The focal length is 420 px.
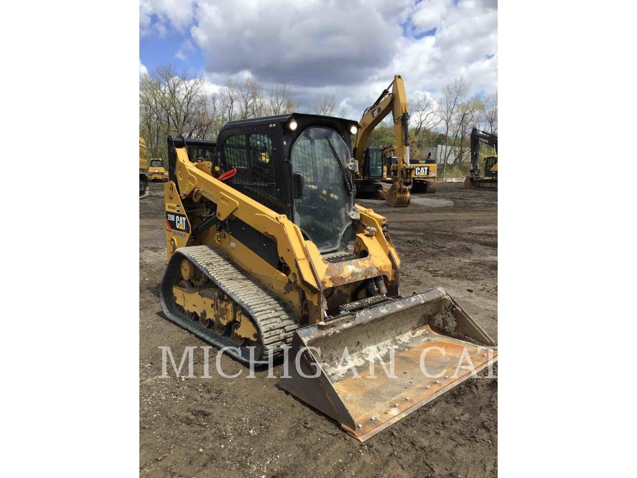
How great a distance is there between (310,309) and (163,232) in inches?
346

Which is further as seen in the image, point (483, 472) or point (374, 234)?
point (374, 234)

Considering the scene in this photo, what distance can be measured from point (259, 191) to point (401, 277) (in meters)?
3.48

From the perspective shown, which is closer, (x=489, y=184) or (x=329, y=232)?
(x=329, y=232)

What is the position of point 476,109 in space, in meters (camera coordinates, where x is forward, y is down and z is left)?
(43.53, -13.34, -16.36)

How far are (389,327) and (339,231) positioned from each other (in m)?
1.22

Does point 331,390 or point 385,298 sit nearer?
point 331,390

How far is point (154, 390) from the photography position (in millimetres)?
3566

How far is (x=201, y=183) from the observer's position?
4.85m

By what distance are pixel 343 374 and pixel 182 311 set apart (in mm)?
2464

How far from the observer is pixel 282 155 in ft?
13.8

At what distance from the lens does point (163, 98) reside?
36719mm

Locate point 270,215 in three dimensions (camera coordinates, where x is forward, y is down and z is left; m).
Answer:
(4.03, -0.23, 0.46)

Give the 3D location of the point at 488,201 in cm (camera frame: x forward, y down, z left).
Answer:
(2112, -190, -852)

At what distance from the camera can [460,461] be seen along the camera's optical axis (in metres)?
2.75

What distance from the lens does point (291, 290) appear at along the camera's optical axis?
3961 millimetres

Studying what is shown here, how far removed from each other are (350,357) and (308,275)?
82cm

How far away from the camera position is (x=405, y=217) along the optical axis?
15766 millimetres

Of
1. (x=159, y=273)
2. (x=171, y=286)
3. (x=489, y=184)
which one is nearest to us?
(x=171, y=286)

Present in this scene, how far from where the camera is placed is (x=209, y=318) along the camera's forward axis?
4578 millimetres

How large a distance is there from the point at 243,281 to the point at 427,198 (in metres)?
19.2

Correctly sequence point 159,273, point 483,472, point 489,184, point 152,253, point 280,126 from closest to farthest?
point 483,472 < point 280,126 < point 159,273 < point 152,253 < point 489,184

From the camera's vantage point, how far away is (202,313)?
4.66m
